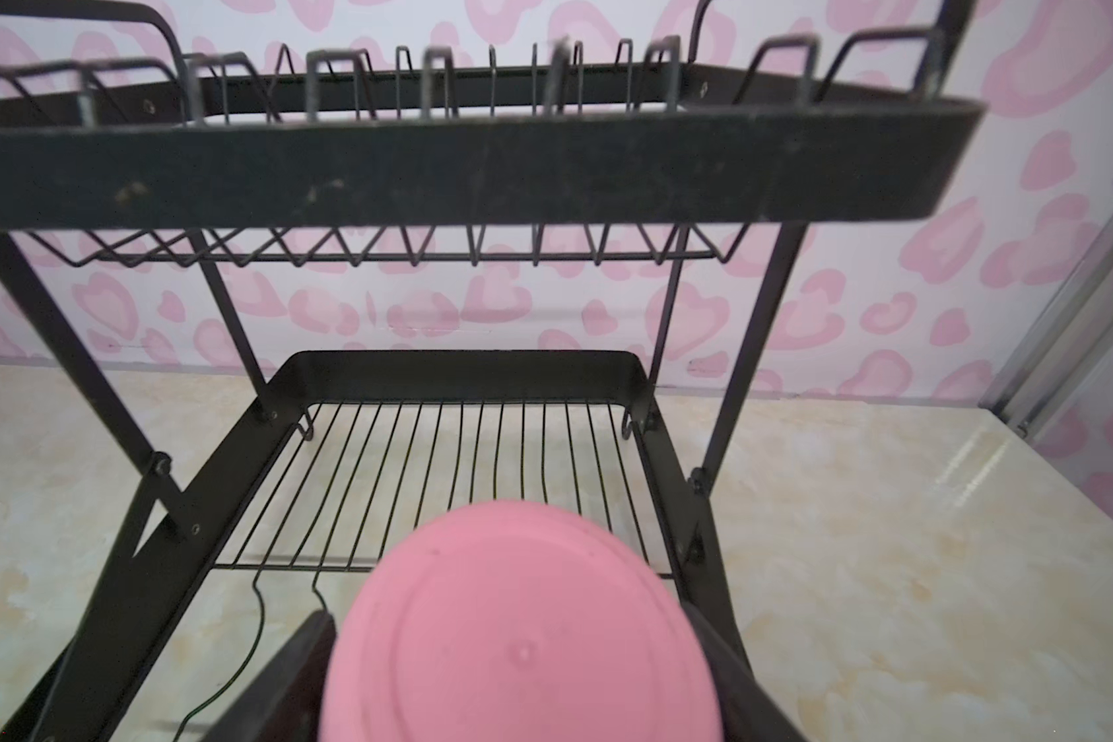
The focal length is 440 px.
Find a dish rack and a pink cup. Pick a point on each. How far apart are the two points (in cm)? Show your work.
Dish rack: at (144, 164), depth ≈ 8.8 cm
Pink cup: at (518, 657), depth ≈ 6.7 cm
Difference across the image ≈ 10.8 cm
Depth difference = 8.8 − 6.7 = 2.1 cm
Straight-line distance = √(difference across the image² + depth difference²) = √(10.8² + 2.1²) = 11.0 cm
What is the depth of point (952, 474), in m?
0.330
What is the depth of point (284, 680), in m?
0.072
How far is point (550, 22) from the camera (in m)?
0.310
